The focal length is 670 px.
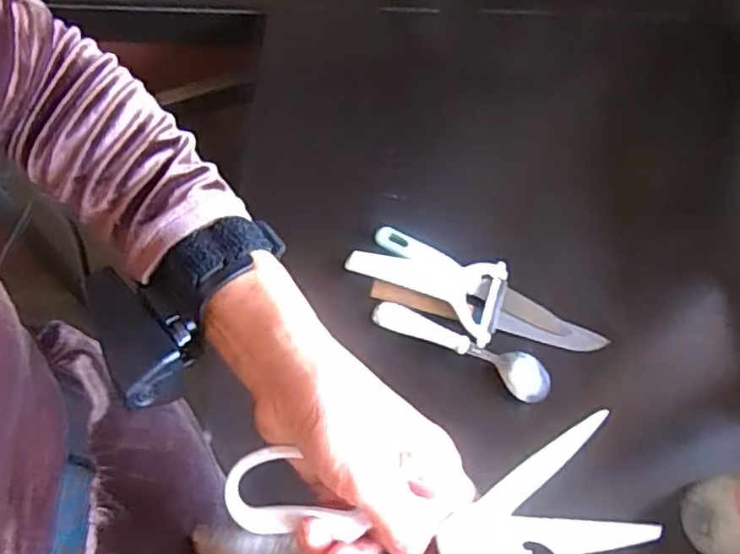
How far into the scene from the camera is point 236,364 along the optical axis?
0.316 meters

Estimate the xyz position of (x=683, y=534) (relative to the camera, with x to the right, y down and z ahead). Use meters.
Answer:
(0.236, 0.193, 0.504)

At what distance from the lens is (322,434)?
280 mm

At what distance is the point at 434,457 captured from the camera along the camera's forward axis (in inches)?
12.20

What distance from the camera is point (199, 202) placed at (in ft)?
1.083

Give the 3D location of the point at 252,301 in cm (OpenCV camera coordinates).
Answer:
(-5.4, 1.1, 30.8)

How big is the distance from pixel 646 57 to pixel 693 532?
0.507 meters

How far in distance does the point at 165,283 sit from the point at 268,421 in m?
0.084

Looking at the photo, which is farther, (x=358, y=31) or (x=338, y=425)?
(x=358, y=31)

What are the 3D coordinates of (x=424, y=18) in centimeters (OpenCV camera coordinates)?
(6.5, -30.7, 79.4)

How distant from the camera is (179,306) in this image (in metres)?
0.323

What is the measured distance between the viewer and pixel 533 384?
53.9 cm

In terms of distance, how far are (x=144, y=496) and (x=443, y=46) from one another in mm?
635

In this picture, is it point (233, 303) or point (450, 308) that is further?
point (450, 308)

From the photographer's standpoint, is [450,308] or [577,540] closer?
[577,540]

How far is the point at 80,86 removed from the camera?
0.351m

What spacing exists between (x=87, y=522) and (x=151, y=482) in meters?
0.046

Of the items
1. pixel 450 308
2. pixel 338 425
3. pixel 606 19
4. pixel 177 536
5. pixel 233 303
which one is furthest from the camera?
pixel 606 19

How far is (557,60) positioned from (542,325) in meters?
0.375

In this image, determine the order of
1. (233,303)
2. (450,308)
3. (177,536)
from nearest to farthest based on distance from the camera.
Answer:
1. (233,303)
2. (177,536)
3. (450,308)

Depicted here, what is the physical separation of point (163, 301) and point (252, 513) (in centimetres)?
10.8

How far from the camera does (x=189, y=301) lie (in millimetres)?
321

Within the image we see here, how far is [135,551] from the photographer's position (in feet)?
1.113
